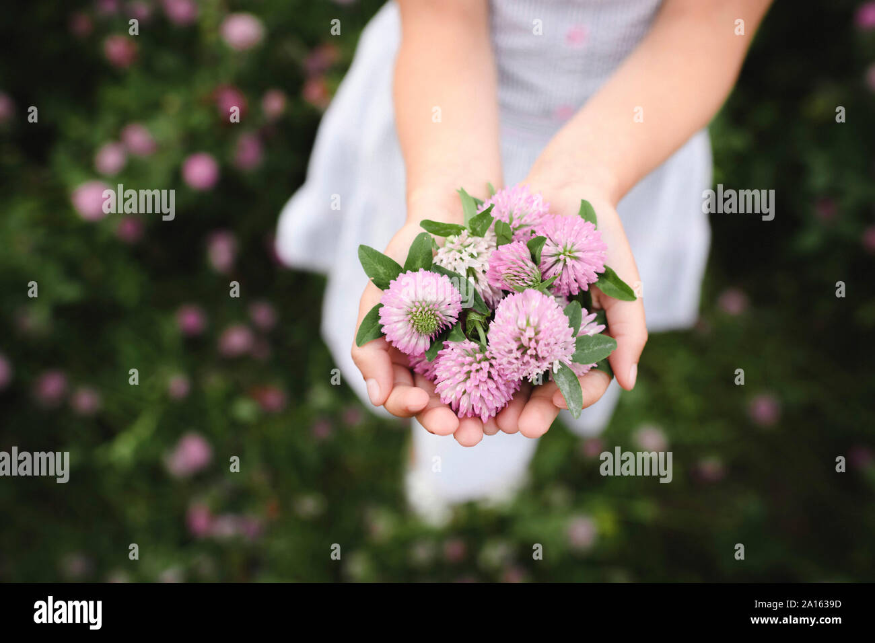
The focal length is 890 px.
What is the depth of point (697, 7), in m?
0.376
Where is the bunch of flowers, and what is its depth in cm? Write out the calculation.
Position in the image: (495, 301)
Endpoints: (359, 327), (621, 280)
Size in pixels = √((621 − 359)² + (327 − 280)²) = 266 px
Actual size ≈ 10.0 cm
Distance from the camera = focal length × actual size ÷ size in pixels = 890 × 10.0 ÷ 266 = 33.5 cm
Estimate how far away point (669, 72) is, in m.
0.382
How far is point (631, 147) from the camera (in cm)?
37.8
